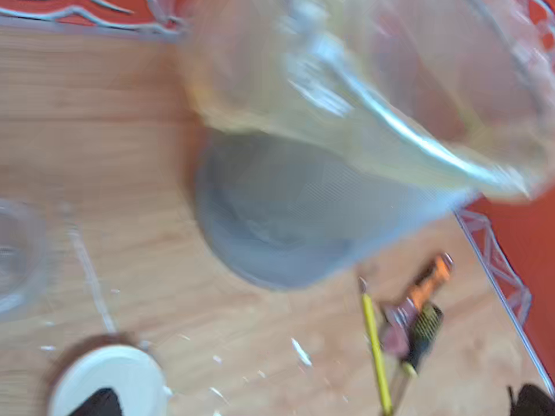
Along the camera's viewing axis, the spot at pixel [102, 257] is 0.388 m out.
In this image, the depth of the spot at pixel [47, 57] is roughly 0.457 m.
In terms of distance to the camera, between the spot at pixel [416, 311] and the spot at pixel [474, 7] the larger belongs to the spot at pixel [416, 311].
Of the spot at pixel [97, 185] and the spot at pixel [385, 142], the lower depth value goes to the spot at pixel [385, 142].
